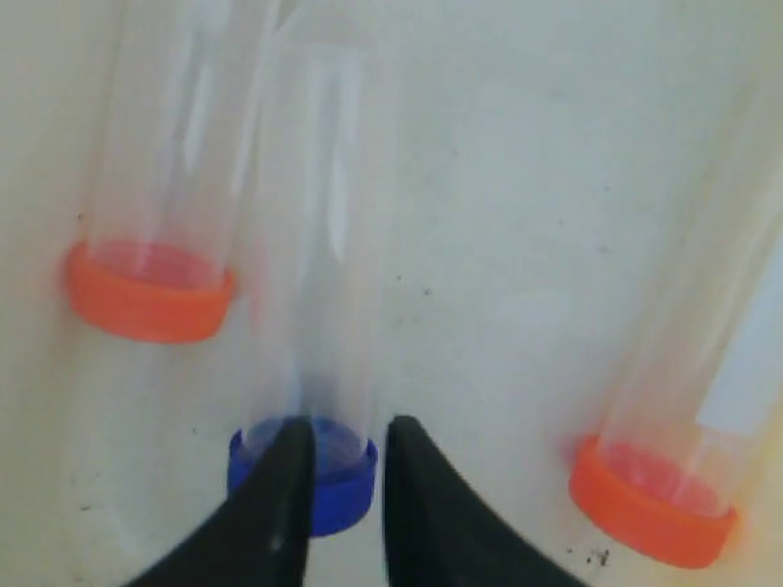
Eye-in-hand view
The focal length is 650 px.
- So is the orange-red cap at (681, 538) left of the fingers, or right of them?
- Right, no doubt.
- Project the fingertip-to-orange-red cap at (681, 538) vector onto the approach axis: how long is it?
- 1.2 centimetres in the pointing direction.
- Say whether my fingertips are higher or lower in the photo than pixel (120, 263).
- In the photo, the fingertips appear lower than pixel (120, 263).
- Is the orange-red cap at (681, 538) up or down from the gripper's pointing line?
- It's down in the gripper's frame.
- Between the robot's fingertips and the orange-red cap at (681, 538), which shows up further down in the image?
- In the image, the orange-red cap at (681, 538) appears further down.
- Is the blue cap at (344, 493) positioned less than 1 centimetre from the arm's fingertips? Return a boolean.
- False
